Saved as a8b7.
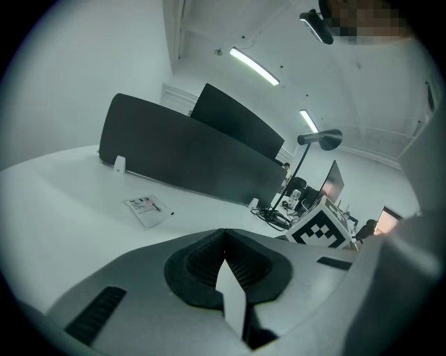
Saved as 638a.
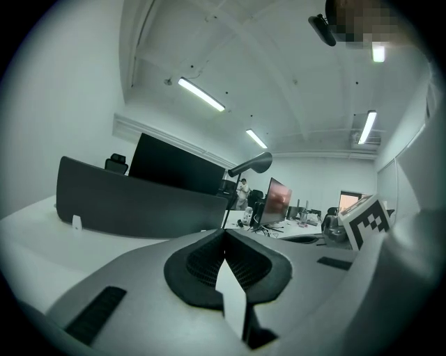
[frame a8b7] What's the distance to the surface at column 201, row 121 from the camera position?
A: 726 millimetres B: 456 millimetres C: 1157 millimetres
B
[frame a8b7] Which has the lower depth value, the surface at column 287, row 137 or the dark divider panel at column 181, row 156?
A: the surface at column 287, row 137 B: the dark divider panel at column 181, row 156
B
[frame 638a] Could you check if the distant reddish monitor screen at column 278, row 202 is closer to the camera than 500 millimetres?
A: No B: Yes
A
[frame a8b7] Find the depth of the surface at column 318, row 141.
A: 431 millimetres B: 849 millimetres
A
